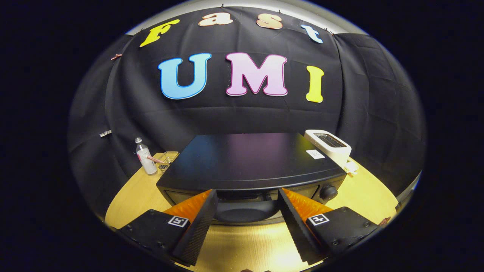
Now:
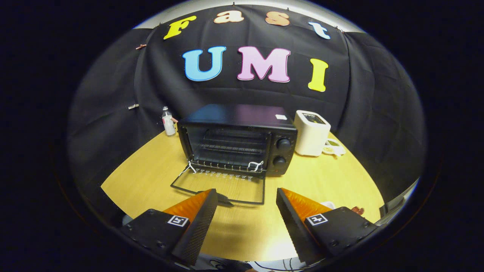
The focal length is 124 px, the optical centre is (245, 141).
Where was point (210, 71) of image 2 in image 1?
[191, 86]
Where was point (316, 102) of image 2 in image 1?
[314, 114]
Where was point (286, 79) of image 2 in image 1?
[284, 92]
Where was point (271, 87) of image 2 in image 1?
[266, 102]
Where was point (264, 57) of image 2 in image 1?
[258, 66]
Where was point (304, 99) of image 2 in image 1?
[303, 113]
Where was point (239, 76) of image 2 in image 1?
[229, 91]
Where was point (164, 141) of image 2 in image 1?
[147, 180]
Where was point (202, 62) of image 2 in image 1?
[182, 74]
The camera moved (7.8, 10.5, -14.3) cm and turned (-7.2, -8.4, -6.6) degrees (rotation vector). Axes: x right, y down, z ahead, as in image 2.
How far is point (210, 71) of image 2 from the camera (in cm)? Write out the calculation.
In image 1: (191, 86)
Lens distortion: too large to triangulate
Estimated depth: about 70.8 cm
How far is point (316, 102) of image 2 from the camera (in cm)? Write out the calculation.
In image 1: (314, 114)
Lens distortion: too large to triangulate
Estimated depth: about 79.4 cm
